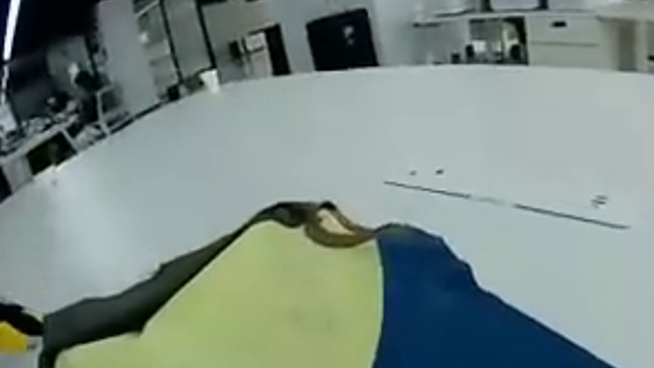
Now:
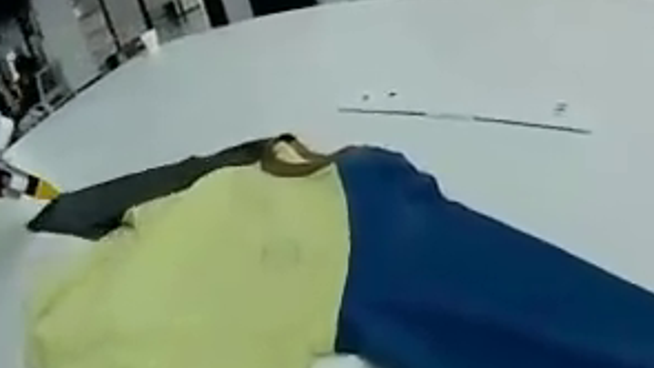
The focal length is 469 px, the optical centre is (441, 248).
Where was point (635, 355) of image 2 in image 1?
out of view
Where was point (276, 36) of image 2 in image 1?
[332, 95]
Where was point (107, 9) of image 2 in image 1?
[173, 40]
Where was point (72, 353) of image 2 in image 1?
out of view
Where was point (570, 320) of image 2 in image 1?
out of view
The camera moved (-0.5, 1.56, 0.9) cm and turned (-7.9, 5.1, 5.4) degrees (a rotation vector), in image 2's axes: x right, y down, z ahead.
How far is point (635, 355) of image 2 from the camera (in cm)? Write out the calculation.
In image 1: out of view, so can't triangulate
Depth by eye ≈ 21.7 cm
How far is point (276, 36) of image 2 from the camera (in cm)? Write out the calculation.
In image 1: (332, 95)
Lens distortion: too large to triangulate
Depth by eye ≈ 92.6 cm
